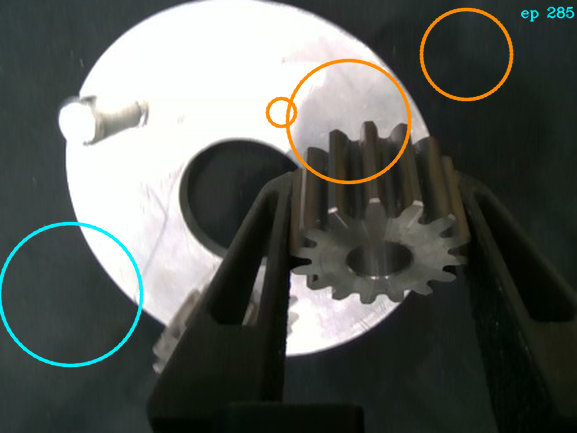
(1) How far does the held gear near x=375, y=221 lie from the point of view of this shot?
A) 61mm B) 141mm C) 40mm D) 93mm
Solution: D
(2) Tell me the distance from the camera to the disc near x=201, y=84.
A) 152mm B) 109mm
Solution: A
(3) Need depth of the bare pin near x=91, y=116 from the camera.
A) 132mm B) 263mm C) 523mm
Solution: A
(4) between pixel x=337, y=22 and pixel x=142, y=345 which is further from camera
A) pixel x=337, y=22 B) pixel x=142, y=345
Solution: B
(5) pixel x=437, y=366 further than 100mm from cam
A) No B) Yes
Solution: B
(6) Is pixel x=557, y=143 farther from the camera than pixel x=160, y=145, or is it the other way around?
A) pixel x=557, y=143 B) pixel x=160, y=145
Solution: B
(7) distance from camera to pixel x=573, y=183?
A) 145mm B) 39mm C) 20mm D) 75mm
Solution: A
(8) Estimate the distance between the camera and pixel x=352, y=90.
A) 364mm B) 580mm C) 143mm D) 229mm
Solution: C
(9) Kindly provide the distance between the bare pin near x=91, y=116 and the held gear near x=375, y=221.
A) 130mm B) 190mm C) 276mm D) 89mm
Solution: D
